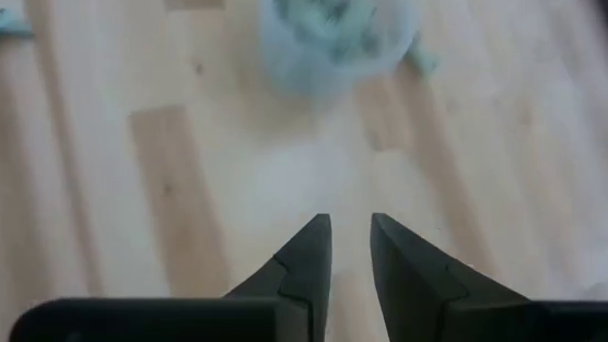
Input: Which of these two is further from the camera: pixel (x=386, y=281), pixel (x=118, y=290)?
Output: Pixel (x=118, y=290)
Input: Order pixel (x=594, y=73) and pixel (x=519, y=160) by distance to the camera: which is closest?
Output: Pixel (x=519, y=160)
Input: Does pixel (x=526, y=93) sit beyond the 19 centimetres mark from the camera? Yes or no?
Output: Yes
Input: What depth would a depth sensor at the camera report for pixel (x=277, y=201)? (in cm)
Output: 26.7 centimetres
